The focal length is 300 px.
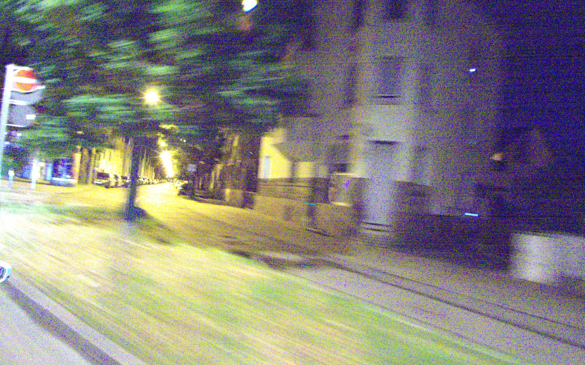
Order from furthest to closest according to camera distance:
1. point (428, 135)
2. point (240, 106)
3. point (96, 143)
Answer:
point (428, 135)
point (96, 143)
point (240, 106)

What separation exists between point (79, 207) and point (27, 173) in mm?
15862

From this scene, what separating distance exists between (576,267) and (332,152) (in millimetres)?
8516

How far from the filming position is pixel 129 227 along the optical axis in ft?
18.6

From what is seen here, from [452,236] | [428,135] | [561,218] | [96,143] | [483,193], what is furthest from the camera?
[483,193]

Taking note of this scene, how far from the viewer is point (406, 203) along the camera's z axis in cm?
1086

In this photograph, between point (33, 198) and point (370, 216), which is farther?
point (33, 198)

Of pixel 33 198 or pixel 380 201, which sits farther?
pixel 33 198

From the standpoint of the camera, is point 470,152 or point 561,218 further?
point 470,152

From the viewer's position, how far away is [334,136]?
41.6 feet

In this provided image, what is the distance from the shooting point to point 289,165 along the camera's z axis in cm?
1566

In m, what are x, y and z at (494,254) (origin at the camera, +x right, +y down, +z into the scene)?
(8.68, 2.64, 13.01)

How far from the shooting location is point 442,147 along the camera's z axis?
12.2 meters

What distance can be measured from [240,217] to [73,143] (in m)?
10.1

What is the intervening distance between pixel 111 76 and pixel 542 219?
11.7 meters

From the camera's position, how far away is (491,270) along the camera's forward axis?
8446 millimetres

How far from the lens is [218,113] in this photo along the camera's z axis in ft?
22.4

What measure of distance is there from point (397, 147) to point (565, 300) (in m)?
6.43

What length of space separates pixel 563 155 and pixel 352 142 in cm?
846

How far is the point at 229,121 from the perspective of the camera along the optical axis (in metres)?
6.23

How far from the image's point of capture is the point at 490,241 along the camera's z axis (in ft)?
48.9

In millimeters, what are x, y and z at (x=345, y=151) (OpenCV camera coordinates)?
(2123, -1528, 12290)

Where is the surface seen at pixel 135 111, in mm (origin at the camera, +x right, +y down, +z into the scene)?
(-2722, -1306, 5167)
